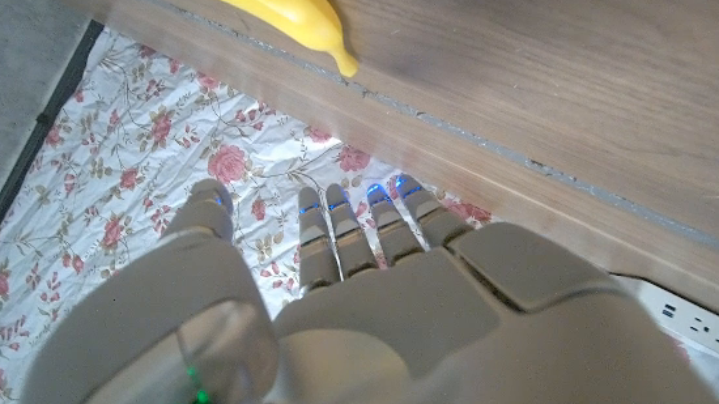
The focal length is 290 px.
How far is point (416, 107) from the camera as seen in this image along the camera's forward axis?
27.7 cm

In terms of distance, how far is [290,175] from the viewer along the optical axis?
1.927ft

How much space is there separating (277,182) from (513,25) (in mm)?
511

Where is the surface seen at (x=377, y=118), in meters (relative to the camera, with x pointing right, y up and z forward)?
(0.021, 0.093, 0.355)

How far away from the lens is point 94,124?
695 mm

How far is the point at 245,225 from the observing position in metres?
0.588

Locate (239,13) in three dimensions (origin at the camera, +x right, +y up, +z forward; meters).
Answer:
(-0.115, 0.165, 0.278)

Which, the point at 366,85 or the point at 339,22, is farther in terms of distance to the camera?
the point at 366,85

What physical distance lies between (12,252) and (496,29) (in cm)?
108.0

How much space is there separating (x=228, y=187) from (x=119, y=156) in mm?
294

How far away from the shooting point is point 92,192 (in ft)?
2.189

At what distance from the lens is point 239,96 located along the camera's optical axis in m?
0.628

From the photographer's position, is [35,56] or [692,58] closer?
[692,58]

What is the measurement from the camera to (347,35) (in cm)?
22.3

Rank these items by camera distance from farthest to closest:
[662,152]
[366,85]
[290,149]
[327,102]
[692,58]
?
[290,149] > [327,102] > [366,85] > [662,152] > [692,58]

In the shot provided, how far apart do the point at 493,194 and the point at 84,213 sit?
861mm

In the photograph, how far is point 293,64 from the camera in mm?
332

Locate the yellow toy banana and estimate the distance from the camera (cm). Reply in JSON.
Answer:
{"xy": [262, 4], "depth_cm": 18.1}
